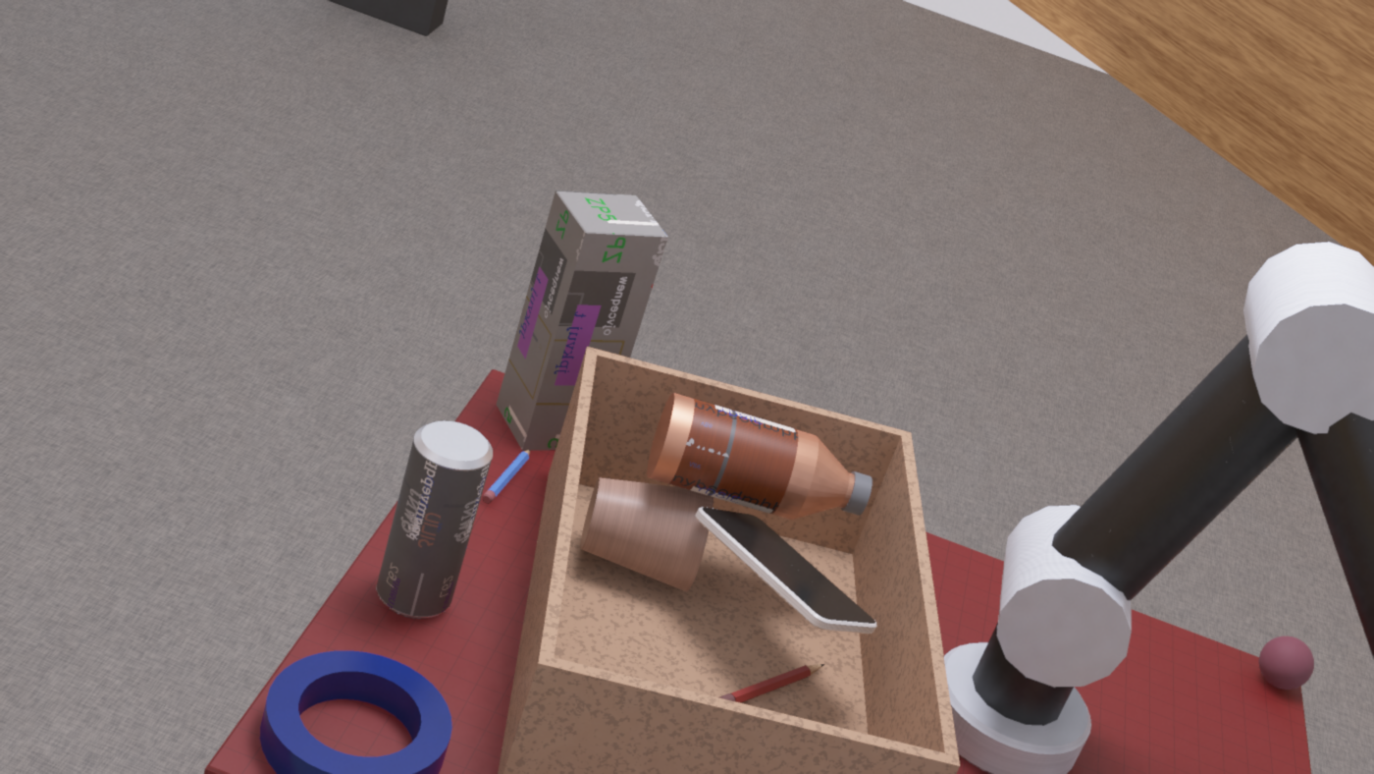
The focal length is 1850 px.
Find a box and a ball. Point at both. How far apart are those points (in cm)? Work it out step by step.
Box: at (577, 305), depth ≈ 141.7 cm
Ball: at (1286, 662), depth ≈ 147.6 cm
Gap in the image plane ≈ 62.9 cm
Depth gap = 147.6 - 141.7 = 5.9 cm
Distance = √(gap in the image plane² + depth gap²) = √(62.9² + 5.9²) = 63.2 cm
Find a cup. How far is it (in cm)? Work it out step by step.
Position in the image: (647, 528)
Edge pixels: (634, 570), (658, 484)
Size in the image = √((658 - 634)² + (570 - 484)²) = 89 px
Physical size ≈ 6.5 cm
Distance from the camera = focal length × physical size / size in the image = 1850 × 6.5 / 89 = 135.1 cm
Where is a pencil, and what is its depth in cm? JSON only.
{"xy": [505, 477], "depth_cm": 142.7}
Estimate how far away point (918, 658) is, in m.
1.222
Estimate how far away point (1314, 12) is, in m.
4.861
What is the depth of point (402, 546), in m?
1.238
